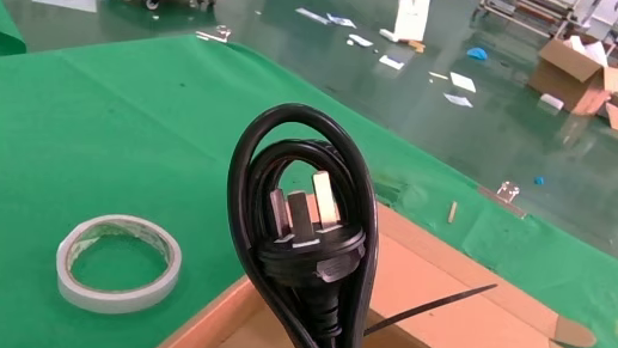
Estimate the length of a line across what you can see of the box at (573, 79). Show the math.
Actual size ≈ 57.6 cm
Edges: (539, 63), (608, 96)
Size in the image = √((608 - 539)² + (96 - 63)²) = 76 px
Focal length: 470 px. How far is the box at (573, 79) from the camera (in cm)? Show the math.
Distance = focal length · actual size / size in the image = 470 · 57.6 / 76 = 356.2 cm
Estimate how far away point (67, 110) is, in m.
0.502
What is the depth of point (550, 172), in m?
2.942
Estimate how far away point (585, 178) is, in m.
3.062
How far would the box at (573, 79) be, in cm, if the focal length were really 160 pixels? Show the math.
Distance = focal length · actual size / size in the image = 160 · 57.6 / 76 = 121.3 cm
